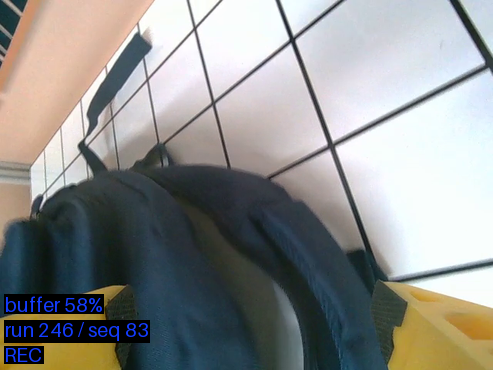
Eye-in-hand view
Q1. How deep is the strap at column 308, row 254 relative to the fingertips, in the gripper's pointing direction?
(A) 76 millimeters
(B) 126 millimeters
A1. (A) 76 millimeters

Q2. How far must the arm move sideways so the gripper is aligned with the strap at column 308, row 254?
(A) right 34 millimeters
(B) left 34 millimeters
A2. (A) right 34 millimeters

